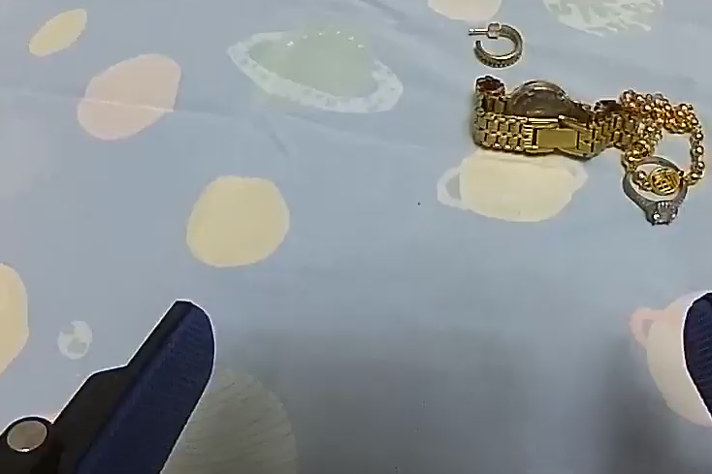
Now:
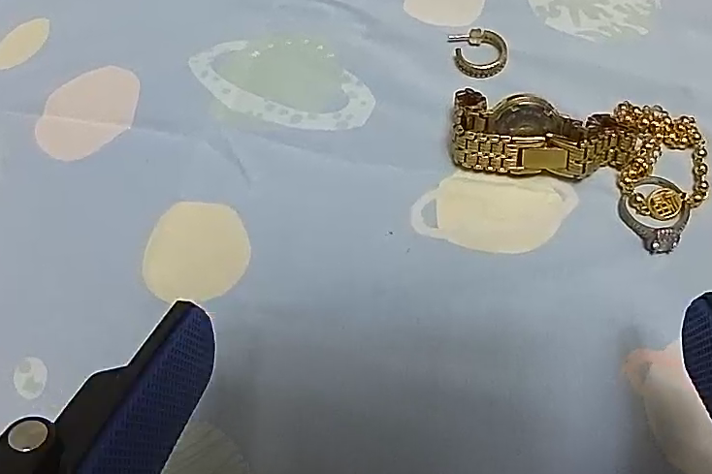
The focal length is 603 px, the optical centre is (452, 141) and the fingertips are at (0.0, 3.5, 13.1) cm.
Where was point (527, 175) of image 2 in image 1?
[541, 154]
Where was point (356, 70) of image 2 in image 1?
[385, 59]
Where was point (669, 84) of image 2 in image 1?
[670, 74]
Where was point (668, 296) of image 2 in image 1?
[668, 259]
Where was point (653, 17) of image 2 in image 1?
[656, 15]
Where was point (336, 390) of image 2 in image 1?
[366, 344]
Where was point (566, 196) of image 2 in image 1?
[576, 172]
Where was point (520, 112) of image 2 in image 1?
[535, 97]
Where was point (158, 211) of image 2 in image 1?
[201, 185]
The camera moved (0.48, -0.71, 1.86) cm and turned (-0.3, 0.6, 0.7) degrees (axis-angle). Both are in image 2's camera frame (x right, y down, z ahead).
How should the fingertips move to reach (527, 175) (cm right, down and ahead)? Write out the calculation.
Match in image 1: (541, 154)
Lens distortion: small
Corrected for the turn = (541, 154) rotated by (0.3, -0.6, -0.7) degrees = (535, 150)
Shift in y = 150 - 175 = -25 px
Pixels from centre = 150 - 141 = 9 px
Depth = (focal length * move down - pixels from centre * move ahead) / shift = (603 * (-0.71) - 9 * 1.86) / (-25) = (-428.13 - 16.74) / (-25) = -444.87 / (-25) = 17.8 cm
Right of the camera = (x - centre x) * depth / focal length = (527 - 452) * 17.8 / 603 = 2.2 cm
Down from the camera = (y - centre y) * depth / focal length = (175 - 141) * 17.8 / 603 = 1.0 cm
Offset = (right, down, depth) - fingertips = (2.2, 1.0, 17.8) - (0.0, 3.5, 13.1) = (2.2, -2.5, 4.7) cm
Is that point where the fingertips would close? no
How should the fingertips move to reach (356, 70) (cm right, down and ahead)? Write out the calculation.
Match in image 1: (385, 59)
Lens distortion: small
Corrected for the turn = (385, 59) rotated by (0.3, -0.6, -0.7) degrees = (378, 57)
Shift in x = 378 - 356 = 22 px
Pixels from centre = 378 - 452 = -74 px
Depth = (focal length * move right - pixels from centre * move ahead) / shift = (603 * 0.48 - (-74) * 1.86) / 22 = (289.44 - (-137.64)) / 22 = 427.08 / 22 = 19.4 cm
Right of the camera = (x - centre x) * depth / focal length = (356 - 452) * 19.4 / 603 = -3.1 cm
Down from the camera = (y - centre y) * depth / focal length = (70 - 141) * 19.4 / 603 = -2.3 cm
Offset = (right, down, depth) - fingertips = (-3.1, -2.3, 19.4) - (0.0, 3.5, 13.1) = (-3.1, -5.8, 6.3) cm
Is that point where the fingertips would close? no
